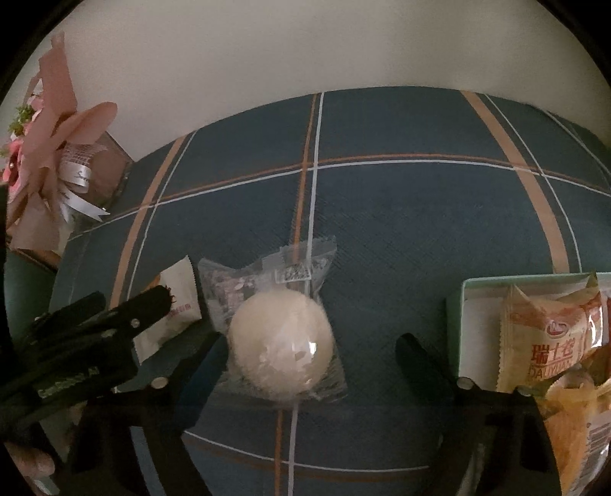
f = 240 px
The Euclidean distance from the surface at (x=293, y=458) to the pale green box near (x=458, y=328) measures twelve centimetres.
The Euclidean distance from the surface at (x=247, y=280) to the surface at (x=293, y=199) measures seven centimetres.
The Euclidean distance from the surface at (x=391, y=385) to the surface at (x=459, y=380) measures five centimetres.
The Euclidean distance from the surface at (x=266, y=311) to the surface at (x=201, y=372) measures five centimetres.
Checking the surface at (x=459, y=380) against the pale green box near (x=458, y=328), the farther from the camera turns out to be the pale green box near (x=458, y=328).
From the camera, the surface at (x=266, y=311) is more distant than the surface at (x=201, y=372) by four centimetres.
